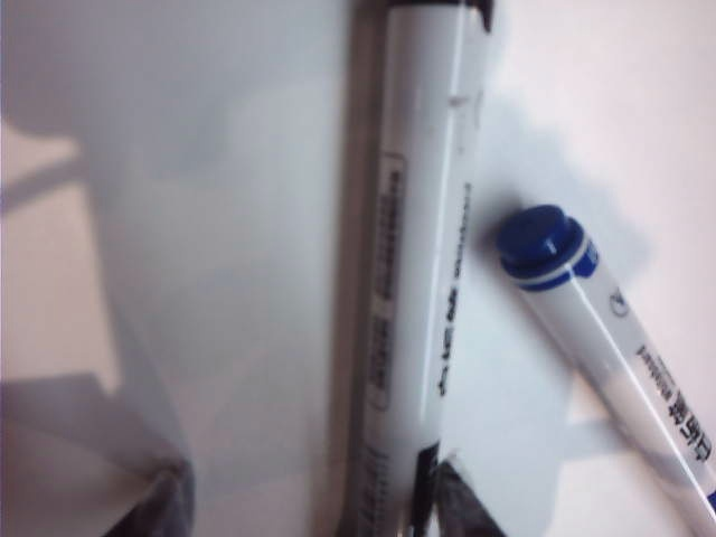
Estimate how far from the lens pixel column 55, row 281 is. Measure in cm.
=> 8.2 centimetres
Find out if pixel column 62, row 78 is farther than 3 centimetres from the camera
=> yes
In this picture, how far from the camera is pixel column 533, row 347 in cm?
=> 10.7 centimetres
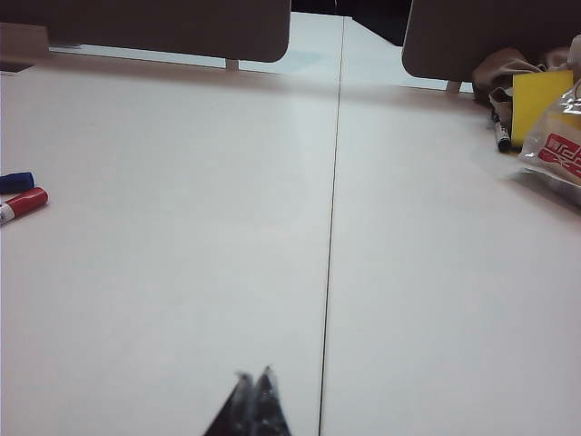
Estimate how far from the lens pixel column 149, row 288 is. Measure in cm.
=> 29.2 centimetres
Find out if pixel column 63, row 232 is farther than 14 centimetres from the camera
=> yes
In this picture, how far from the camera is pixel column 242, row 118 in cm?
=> 57.5 centimetres
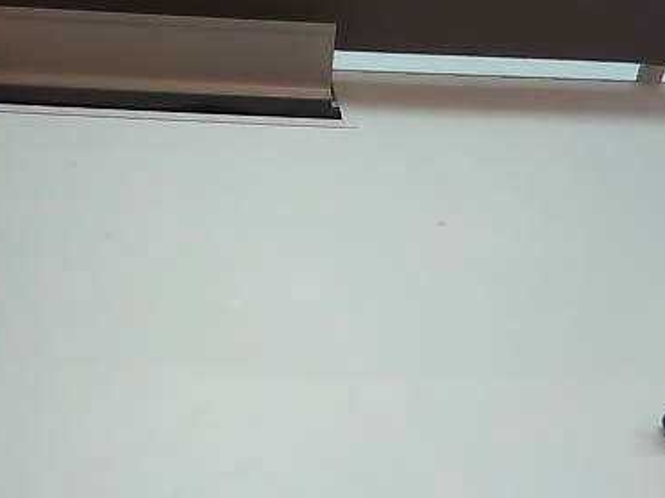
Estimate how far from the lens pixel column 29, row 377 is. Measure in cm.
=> 34.9 centimetres
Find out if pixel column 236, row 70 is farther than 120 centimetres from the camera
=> no
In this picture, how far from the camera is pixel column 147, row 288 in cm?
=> 42.1 centimetres
